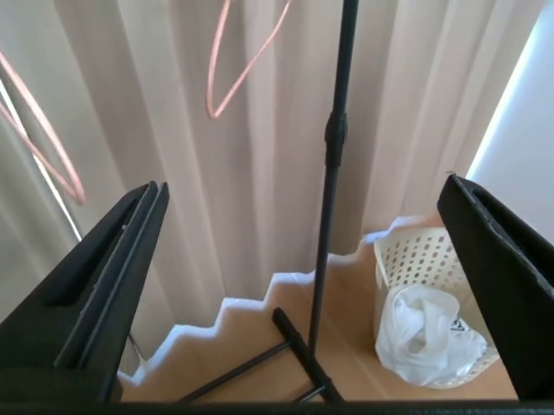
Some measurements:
**Question:** What distance separates the spot at (216, 318) from the camera? [millimeters]
**Answer:** About 1304 mm from the camera.

**Question:** Out of the spot at (432, 370) and the spot at (236, 223), which is closer in?
**Answer:** It looks like the spot at (432, 370) is nearer.

**Question:** Camera distance of the spot at (324, 93)? [millimeters]
**Answer:** Estimated at 918 mm.

